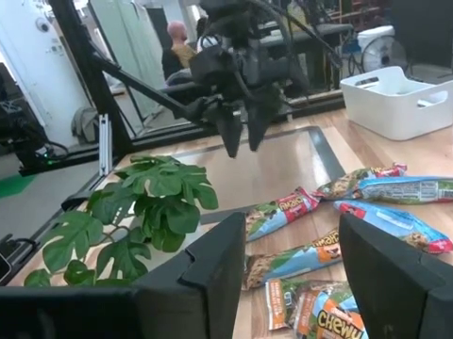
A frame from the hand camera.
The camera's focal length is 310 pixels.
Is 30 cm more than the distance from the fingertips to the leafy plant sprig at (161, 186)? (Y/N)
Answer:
Y
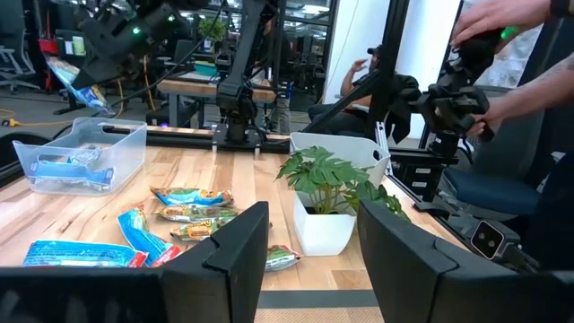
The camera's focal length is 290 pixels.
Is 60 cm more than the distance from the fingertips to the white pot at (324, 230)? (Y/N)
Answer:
Y
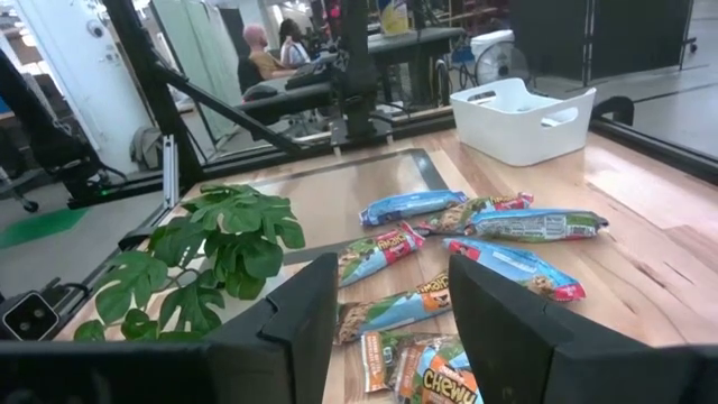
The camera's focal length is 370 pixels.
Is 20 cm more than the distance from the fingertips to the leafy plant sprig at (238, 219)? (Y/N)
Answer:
Y
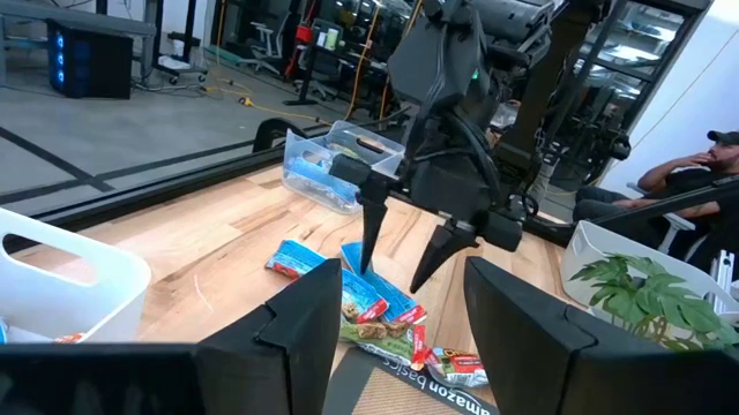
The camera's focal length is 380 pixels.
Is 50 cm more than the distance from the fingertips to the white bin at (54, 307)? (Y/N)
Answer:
Y
